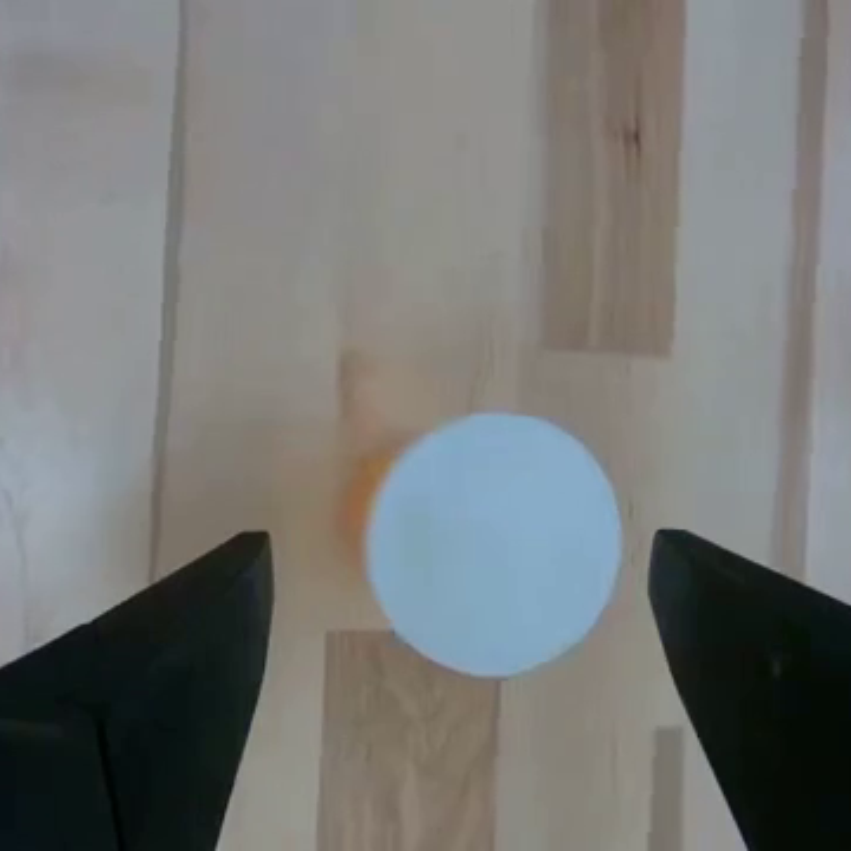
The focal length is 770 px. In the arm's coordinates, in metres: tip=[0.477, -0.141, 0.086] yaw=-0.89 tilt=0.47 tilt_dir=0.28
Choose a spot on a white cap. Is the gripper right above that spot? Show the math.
White cap: at (492, 540)
Spot straight below the gripper: (438, 554)
Offset right in the picture ≈ 0.009 m
Offset up in the picture ≈ 0.003 m
Picture right, in the arm's axes = (cos(yaw), sin(yaw)) = (cos(-0.89), sin(-0.89)) = (0.629, -0.777)
Picture up, in the arm's axes = (-sin(yaw), cos(yaw)) = (0.777, 0.629)
Move = offset right × picture right + offset up × picture up = 0.009 × (0.629, -0.777) + 0.003 × (0.777, 0.629) = (0.008, -0.005) m
New position = tip + move = (0.477, -0.141) + (0.008, -0.005) = (0.485, -0.146) m
Distance to move = √(0.008² + (-0.005)²) = 0.009 m
Lined up (within 0.02 m)? 0.009 < 0.02, so yes
